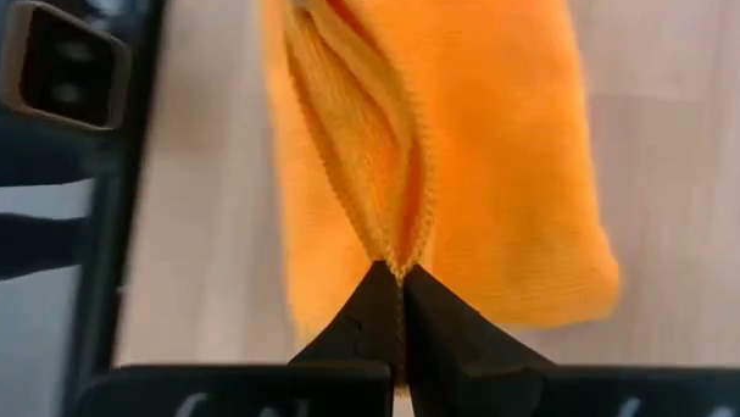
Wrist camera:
Is the separation between the cloth located at column 499, row 150 and the camera under 20 cm?
yes
Please report the distance between the lens and the spot at column 377, row 293. Report lengths in cm. Leave out the unit.
8.1
Let me know the depth of the spot at column 96, row 395. Report lengths in cm. Leave out the unit.
3.4
So how far away from us is the spot at column 534, row 131 in this picture? Report lengths in cm. Leave out the unit.
13.9
Determine whether the spot at column 522, row 16 is positioned at a distance of less than 9.9 cm from the camera.
no
what is distance between the spot at column 563, row 356 and the cloth located at column 499, row 150
Report lengths in cm. Leave out the unit.
7.6
